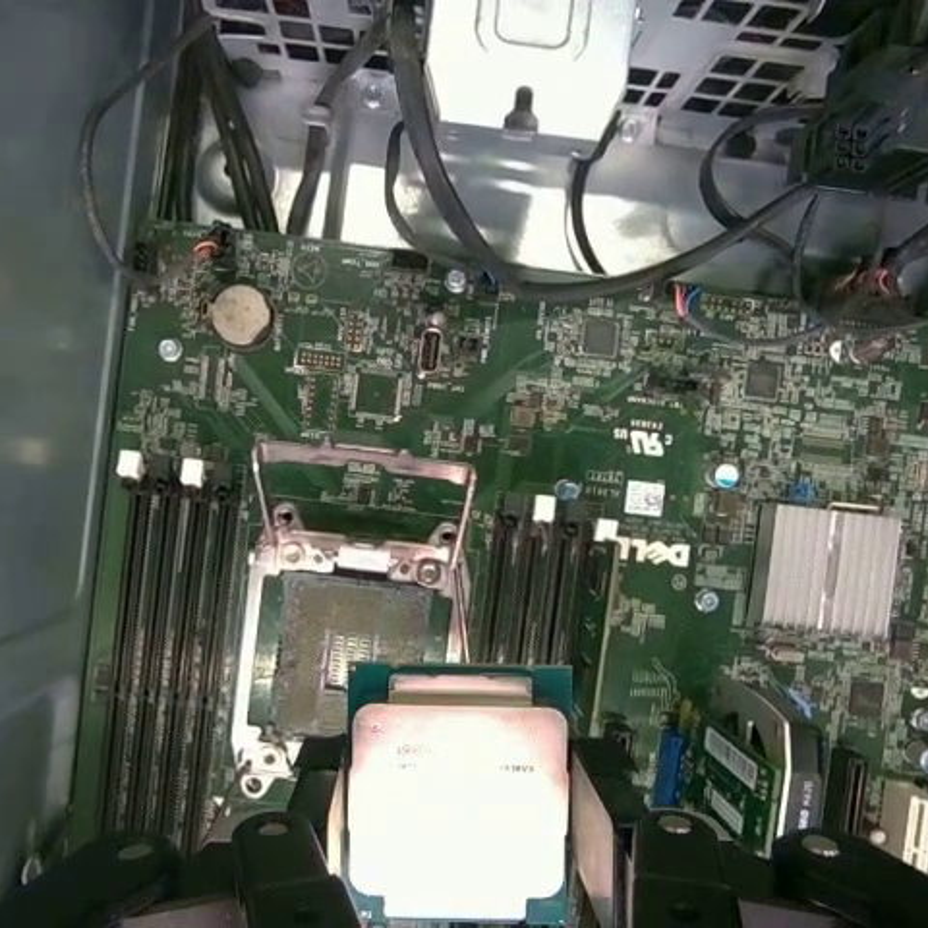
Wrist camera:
Query: How do the green motherboard at (x=708, y=428) and the cpu at (x=457, y=801) compare, which is closer to the camera?
Result: The cpu
Query: How wide is the finned heatsink at (x=828, y=565) where the fingers would close on it?
Result: About 4.7 cm
